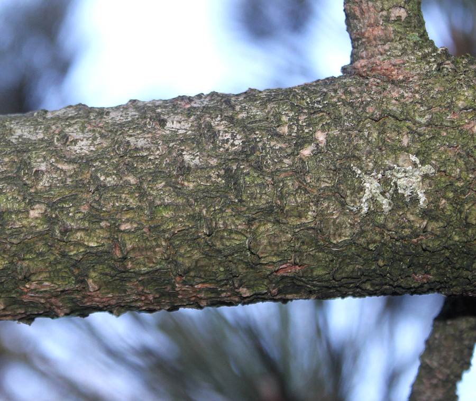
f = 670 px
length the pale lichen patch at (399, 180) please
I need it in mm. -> The estimate for the length of the pale lichen patch at (399, 180) is 38 millimetres.
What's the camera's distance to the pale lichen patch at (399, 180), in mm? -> The depth of the pale lichen patch at (399, 180) is 282 millimetres.
